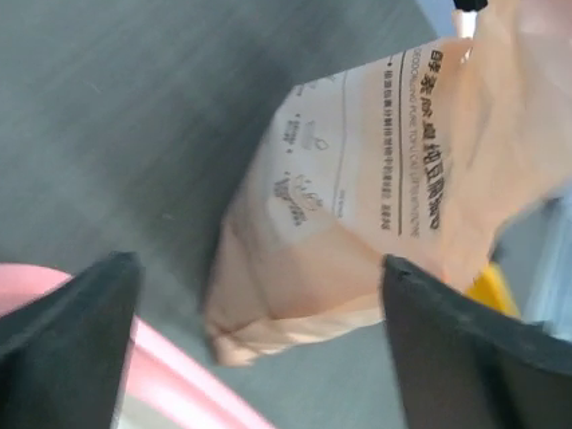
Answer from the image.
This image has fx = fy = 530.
Which one is more distant from the lens: the spot at pixel 512,109 or the spot at pixel 212,51? Answer in JSON.
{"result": "spot at pixel 212,51"}
Which one is more distant from the lens: the spot at pixel 394,70 or the spot at pixel 137,244? Answer in JSON.
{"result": "spot at pixel 137,244"}
Which one is more distant from the lens: the spot at pixel 168,97 or the spot at pixel 311,267? Answer in JSON.
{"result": "spot at pixel 168,97"}
What is the distance between the camera and the spot at pixel 383,55 (inches)? Answer in JSON.
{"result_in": 22}
